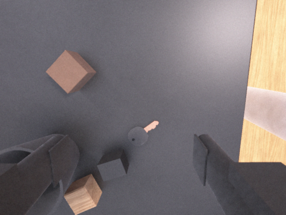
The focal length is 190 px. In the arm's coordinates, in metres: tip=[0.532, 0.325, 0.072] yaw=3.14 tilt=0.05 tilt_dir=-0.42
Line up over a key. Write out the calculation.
Key: at (141, 134)
Going straight down, the gripper lands at: (141, 113)
Offset right in the image ≈ -0.001 m
Offset up in the image ≈ -0.027 m
Image right, in the arm's axes = (cos(yaw), sin(yaw)) = (cos(3.14), sin(3.14)) = (-1.000, 0.002)
Image up, in the arm's axes = (-sin(yaw), cos(yaw)) = (-0.002, -1.000)
Move = offset right × image right + offset up × image up = -0.001 × (-1.000, 0.002) + (-0.027) × (-0.002, -1.000) = (0.001, 0.027) m
Target = tip + move = (0.532, 0.325) + (0.001, 0.027) = (0.533, 0.352) m
Distance to move = √(0.001² + 0.027²) = 0.027 m
Already lined up (within 0.02 m)? 0.027 ≥ 0.02, so no
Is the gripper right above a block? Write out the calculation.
Block: at (113, 165)
Going straight down, the gripper lands at: (141, 113)
Offset right in the image ≈ -0.034 m
Offset up in the image ≈ -0.059 m
Image right, in the arm's axes = (cos(yaw), sin(yaw)) = (cos(3.14), sin(3.14)) = (-1.000, 0.002)
Image up, in the arm's axes = (-sin(yaw), cos(yaw)) = (-0.002, -1.000)
Move = offset right × image right + offset up × image up = -0.034 × (-1.000, 0.002) + (-0.059) × (-0.002, -1.000) = (0.034, 0.059) m
Target = tip + move = (0.532, 0.325) + (0.034, 0.059) = (0.566, 0.384) m
Distance to move = √(0.034² + 0.059²) = 0.068 m
Lined up (within 0.02 m)? 0.068 ≥ 0.02, so no
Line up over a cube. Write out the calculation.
Cube: at (83, 194)
Going straight down, the gripper lands at: (141, 113)
Offset right in the image ≈ -0.073 m
Offset up in the image ≈ -0.097 m
Image right, in the arm's axes = (cos(yaw), sin(yaw)) = (cos(3.14), sin(3.14)) = (-1.000, 0.002)
Image up, in the arm's axes = (-sin(yaw), cos(yaw)) = (-0.002, -1.000)
Move = offset right × image right + offset up × image up = -0.073 × (-1.000, 0.002) + (-0.097) × (-0.002, -1.000) = (0.073, 0.097) m
Target = tip + move = (0.532, 0.325) + (0.073, 0.097) = (0.605, 0.422) m
Distance to move = √(0.073² + 0.097²) = 0.121 m
Already lined up (within 0.02 m)? 0.121 ≥ 0.02, so no
